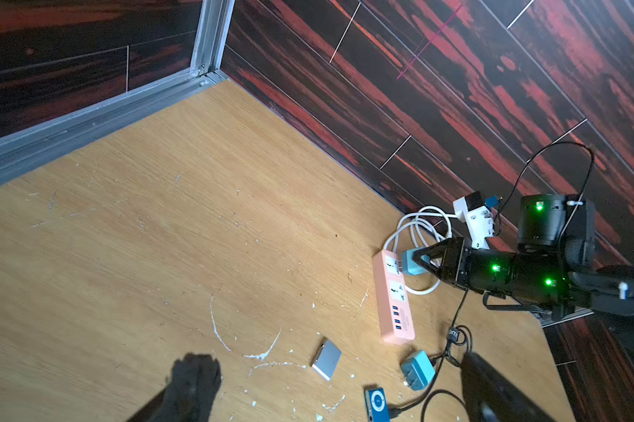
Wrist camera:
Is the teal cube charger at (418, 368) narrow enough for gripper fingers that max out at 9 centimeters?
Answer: yes
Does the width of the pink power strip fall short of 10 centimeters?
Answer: yes
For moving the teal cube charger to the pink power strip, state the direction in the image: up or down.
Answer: up
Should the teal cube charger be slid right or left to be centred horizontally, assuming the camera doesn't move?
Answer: left
